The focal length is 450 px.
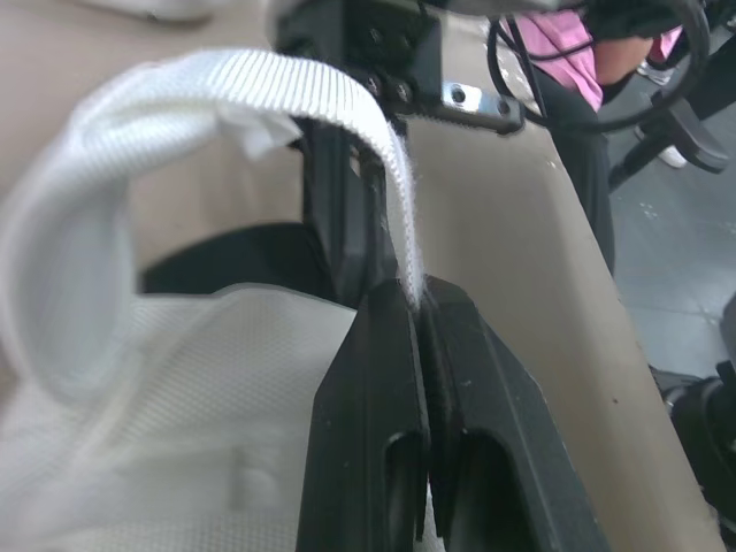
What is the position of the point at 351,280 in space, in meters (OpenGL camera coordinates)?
(-0.005, -0.002, -0.131)

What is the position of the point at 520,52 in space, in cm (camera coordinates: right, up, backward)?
(11.6, 16.9, -34.8)

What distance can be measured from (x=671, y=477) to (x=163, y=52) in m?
0.312

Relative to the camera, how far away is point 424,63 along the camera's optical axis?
135mm

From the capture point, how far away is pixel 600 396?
0.200 metres

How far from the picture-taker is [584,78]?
90.4cm

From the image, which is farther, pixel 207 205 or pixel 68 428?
pixel 207 205

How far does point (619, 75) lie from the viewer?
93.8 cm

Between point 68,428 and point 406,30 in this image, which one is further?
point 406,30

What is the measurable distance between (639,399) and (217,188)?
8.39 inches

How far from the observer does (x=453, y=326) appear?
70mm

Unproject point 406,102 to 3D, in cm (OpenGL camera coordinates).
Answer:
(1.1, 5.0, -13.6)

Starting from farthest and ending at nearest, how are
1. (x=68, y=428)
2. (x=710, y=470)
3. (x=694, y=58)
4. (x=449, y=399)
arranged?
(x=710, y=470), (x=694, y=58), (x=68, y=428), (x=449, y=399)

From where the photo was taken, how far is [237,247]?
173 millimetres

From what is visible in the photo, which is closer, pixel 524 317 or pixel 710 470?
pixel 524 317

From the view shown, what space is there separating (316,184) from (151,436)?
81 millimetres

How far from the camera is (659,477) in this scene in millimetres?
184

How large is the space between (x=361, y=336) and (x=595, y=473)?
154 mm

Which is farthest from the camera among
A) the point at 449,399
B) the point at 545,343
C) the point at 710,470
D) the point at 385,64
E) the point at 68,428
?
the point at 710,470

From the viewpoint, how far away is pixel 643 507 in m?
0.173

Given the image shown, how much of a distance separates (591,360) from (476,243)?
3.07 inches

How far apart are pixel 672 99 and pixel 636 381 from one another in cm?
12.6

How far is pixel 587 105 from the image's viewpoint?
2.168 ft
